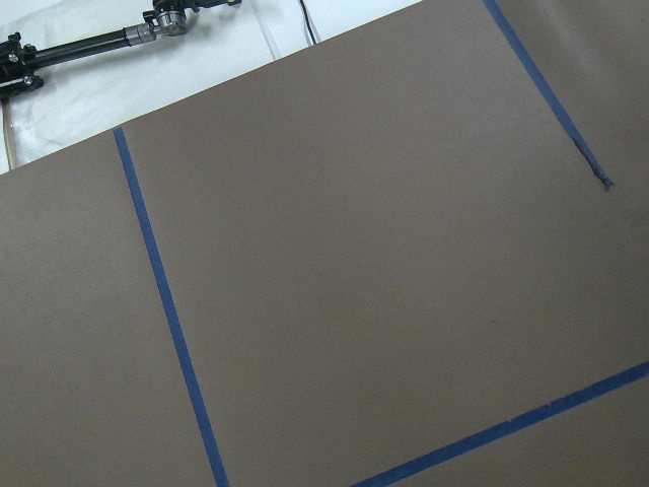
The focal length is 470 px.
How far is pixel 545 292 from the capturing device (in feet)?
1.309

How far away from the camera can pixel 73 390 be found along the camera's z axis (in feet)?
1.374

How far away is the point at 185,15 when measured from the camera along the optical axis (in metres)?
0.588

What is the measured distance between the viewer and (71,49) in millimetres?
596

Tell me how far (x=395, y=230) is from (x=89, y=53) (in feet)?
1.526

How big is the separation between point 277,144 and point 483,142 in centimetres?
19.6

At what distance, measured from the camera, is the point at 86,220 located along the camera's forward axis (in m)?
0.462

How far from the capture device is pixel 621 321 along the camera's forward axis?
1.268ft

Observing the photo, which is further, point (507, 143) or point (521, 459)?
point (507, 143)

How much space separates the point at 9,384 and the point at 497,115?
514mm

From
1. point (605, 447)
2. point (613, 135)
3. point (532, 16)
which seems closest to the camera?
point (605, 447)

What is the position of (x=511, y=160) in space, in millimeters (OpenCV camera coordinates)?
(171, -78, 433)

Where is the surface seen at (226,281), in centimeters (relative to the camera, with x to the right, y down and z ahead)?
(-9.0, 3.2, 43.1)

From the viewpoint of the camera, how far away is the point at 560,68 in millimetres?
452

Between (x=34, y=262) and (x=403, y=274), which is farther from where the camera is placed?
(x=34, y=262)

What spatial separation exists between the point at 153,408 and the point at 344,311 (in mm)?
185

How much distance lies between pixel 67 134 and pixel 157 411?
38.0cm

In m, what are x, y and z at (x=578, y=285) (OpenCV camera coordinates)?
(0.214, 0.033, 0.397)

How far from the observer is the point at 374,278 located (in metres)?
0.418

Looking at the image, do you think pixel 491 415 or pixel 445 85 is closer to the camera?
pixel 491 415

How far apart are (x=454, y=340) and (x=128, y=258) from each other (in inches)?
12.09

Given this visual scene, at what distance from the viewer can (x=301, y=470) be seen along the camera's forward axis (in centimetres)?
38.3

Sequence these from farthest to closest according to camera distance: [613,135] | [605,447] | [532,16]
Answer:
[532,16], [613,135], [605,447]
